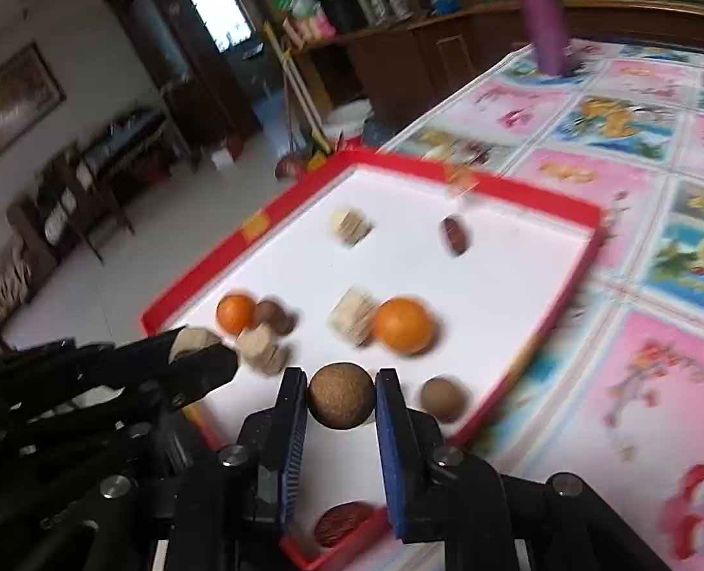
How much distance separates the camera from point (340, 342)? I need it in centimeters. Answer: 24.9 cm
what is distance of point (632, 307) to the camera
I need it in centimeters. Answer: 18.9 cm
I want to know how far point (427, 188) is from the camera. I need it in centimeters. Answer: 33.1 cm
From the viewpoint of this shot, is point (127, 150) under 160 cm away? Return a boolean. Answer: false
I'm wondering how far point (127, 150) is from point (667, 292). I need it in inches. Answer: 148.4 in
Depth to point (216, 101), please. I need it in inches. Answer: 128.4 in
